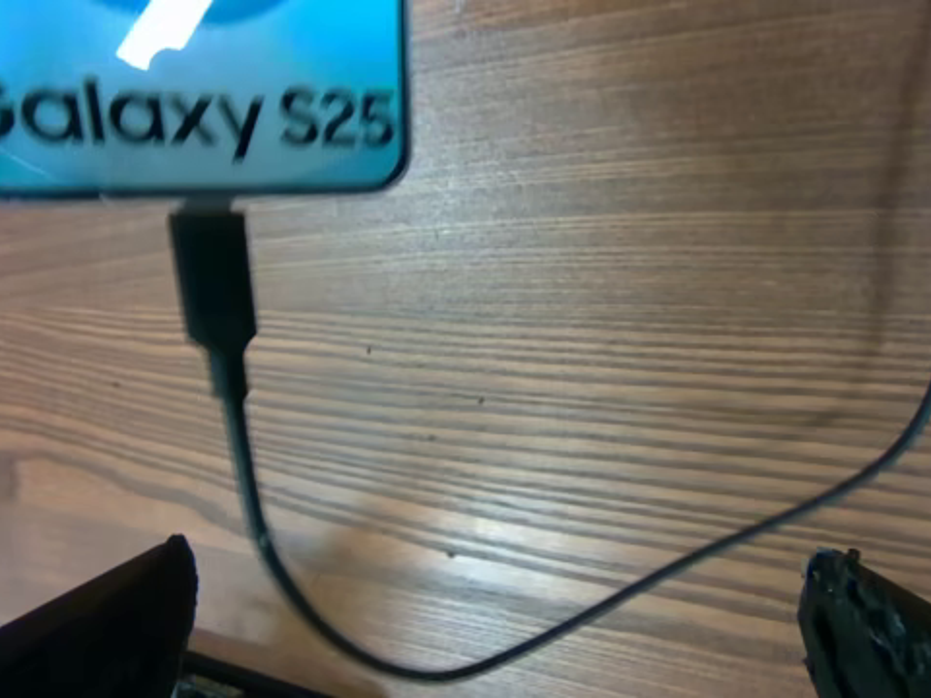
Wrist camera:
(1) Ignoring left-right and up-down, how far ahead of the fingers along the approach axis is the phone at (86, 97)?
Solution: 0.024m in the pointing direction.
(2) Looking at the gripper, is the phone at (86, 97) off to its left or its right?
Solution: That's left.
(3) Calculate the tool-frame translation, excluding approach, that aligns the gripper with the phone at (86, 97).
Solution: You'd move 0.060m to the left and 0.067m up.
